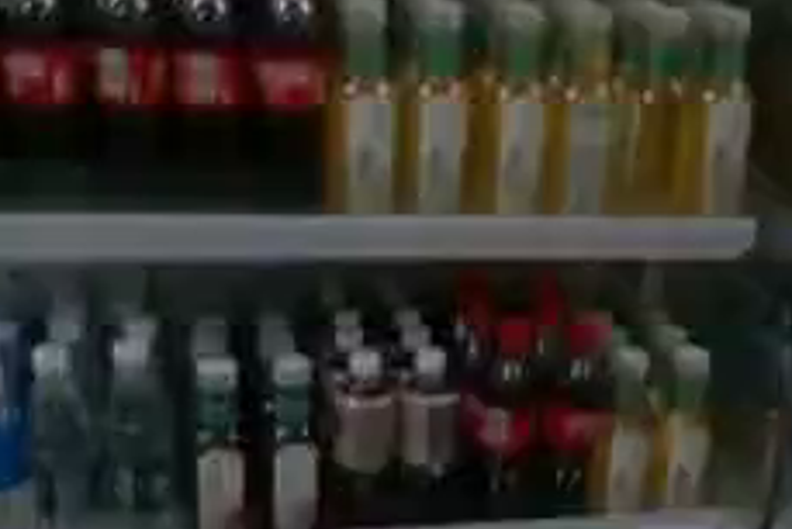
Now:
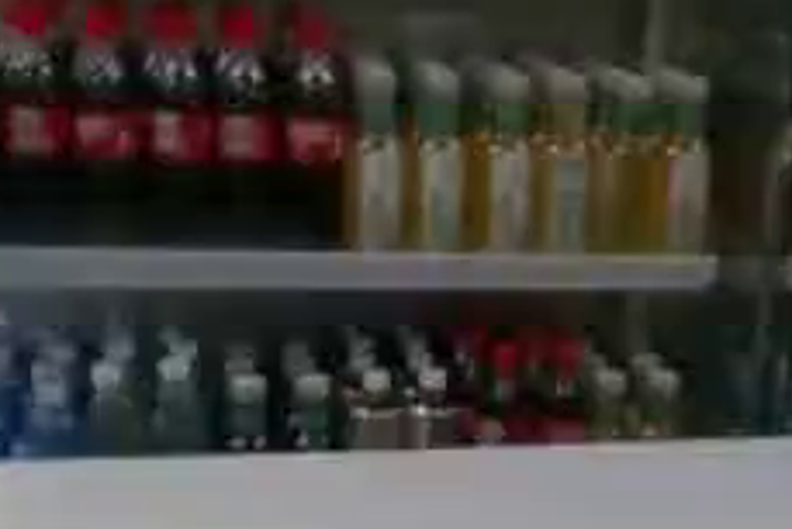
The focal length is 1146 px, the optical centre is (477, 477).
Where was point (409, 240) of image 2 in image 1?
[404, 201]
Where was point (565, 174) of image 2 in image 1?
[585, 124]
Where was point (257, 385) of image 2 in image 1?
[228, 370]
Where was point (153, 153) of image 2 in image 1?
[98, 99]
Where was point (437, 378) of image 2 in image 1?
[435, 359]
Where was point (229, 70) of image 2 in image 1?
out of view
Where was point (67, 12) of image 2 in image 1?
out of view
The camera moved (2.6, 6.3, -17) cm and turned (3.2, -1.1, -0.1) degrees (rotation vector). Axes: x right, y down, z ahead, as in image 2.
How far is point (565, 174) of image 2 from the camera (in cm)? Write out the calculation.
Match in image 1: (585, 124)
Lens distortion: small
With the camera's turn undone = (585, 124) rotated by (-3.2, 1.1, 0.1) degrees = (606, 193)
Parallax in x = 606 − 565 = 41 px
Pixels from centre = 606 − 477 = 129 px
Depth = (focal length × move right − pixels from centre × move ahead) / parallax = (1146 × 2.6 − 129 × (-17)) / 41 = (2979.6 − (-2193)) / 41 = 5172.6 / 41 = 126.2 cm
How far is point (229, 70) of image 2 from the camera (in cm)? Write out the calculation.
Match in image 1: out of view, so can't triangulate
Depth ≈ 117.9 cm
